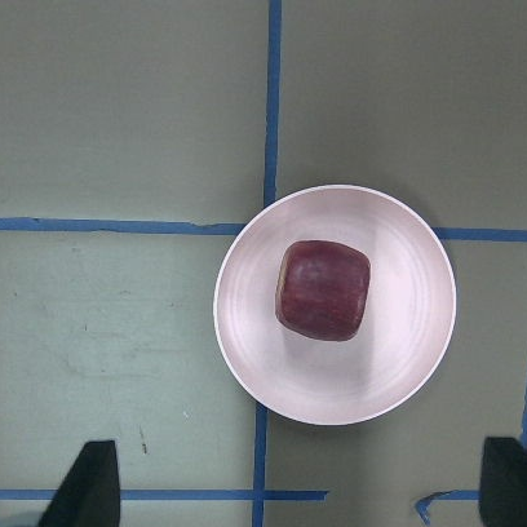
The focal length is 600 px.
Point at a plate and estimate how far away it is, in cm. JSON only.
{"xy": [317, 381], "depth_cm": 51.0}
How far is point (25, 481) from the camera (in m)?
0.526
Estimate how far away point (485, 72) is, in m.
0.479
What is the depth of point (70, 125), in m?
0.472
